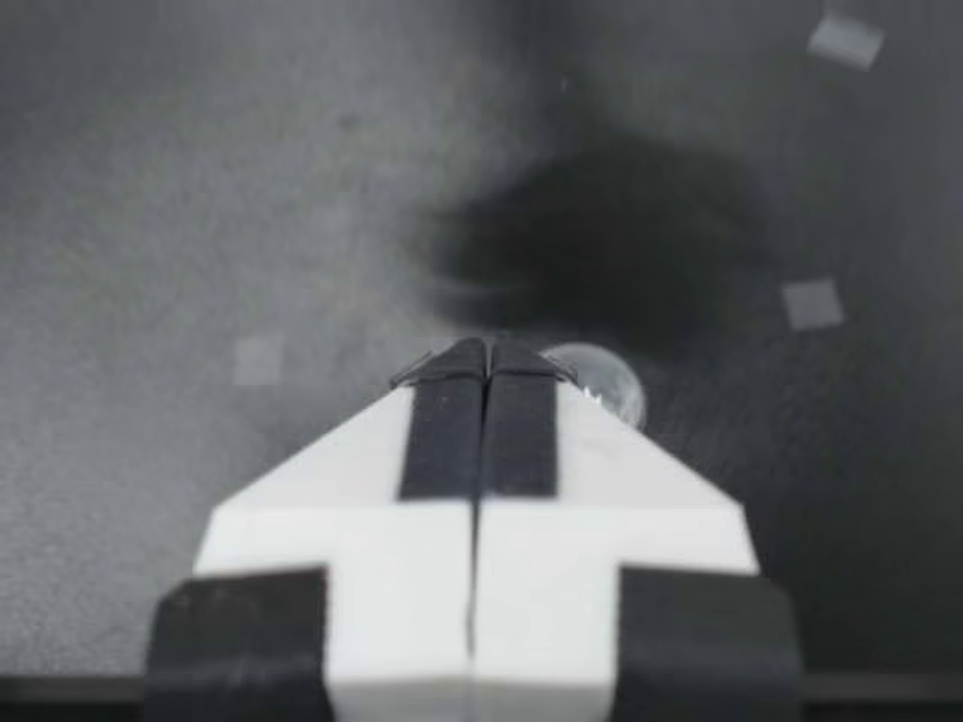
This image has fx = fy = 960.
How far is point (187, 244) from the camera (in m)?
0.408
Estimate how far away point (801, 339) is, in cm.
35.9
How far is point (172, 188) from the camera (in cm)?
42.3
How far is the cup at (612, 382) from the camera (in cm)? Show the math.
True size ≈ 4.0 cm
Endpoints: (564, 343), (646, 409)
Size in the image = sqrt((646 - 564)^2 + (409 - 343)^2) = 105 px
Distance = focal length * true size / size in the image = 960 * 4.0 / 105 = 36.6 cm
